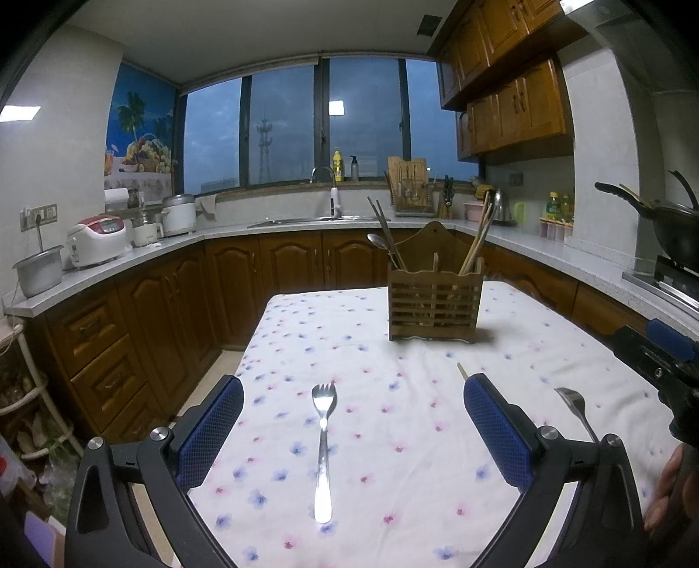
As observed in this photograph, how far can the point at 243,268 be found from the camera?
1.425 meters

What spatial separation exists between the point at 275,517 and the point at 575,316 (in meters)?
0.719

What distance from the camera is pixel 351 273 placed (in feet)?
4.708

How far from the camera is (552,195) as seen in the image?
103.0 cm

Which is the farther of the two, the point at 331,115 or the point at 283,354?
the point at 331,115

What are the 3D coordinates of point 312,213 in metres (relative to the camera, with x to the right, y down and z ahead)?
(-0.284, -0.611, 1.840)

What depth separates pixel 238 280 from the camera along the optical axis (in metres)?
1.449

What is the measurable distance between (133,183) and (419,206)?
2.055 metres

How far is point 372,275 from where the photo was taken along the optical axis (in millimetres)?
1439

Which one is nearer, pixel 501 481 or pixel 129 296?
pixel 501 481

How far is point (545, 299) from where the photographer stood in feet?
2.082

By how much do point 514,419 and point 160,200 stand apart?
242.0 cm

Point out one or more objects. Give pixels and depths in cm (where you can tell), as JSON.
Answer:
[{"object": "grey counter", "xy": [109, 267]}, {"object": "steel fork", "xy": [323, 446], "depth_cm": 23.4}, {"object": "floral tablecloth", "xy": [385, 437], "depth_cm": 24.3}, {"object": "wooden slatted utensil holder", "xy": [435, 302], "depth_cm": 39.7}, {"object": "wok", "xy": [669, 223]}]

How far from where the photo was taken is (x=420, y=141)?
1819 mm

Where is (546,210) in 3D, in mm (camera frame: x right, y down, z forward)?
(1021, -463, 1085)

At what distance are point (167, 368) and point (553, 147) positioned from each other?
6.894 ft

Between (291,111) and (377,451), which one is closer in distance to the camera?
(377,451)

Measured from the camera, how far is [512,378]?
0.307 m
